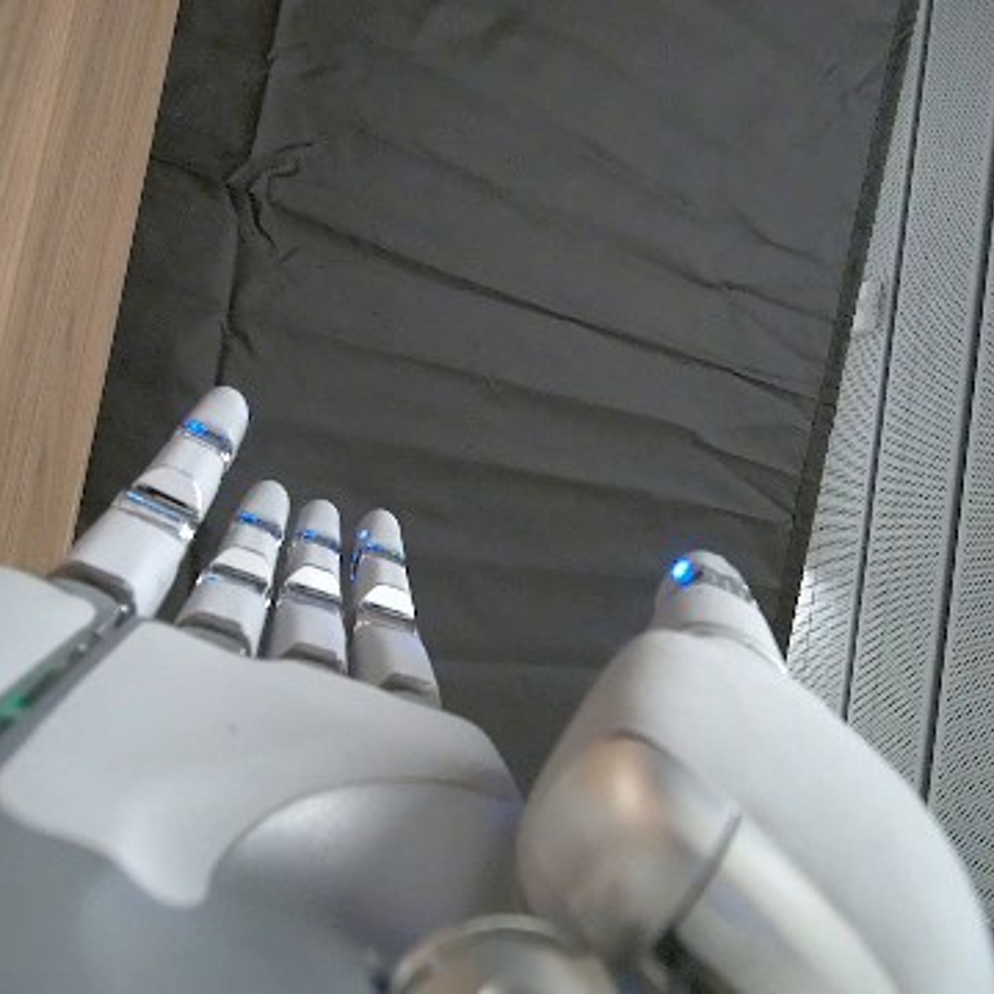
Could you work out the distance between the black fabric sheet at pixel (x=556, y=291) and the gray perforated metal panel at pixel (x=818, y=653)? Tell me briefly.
Roughly 1330 millimetres.

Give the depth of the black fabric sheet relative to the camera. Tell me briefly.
Estimated at 701 millimetres.

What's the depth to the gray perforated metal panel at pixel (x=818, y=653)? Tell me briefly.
1556 millimetres or so.

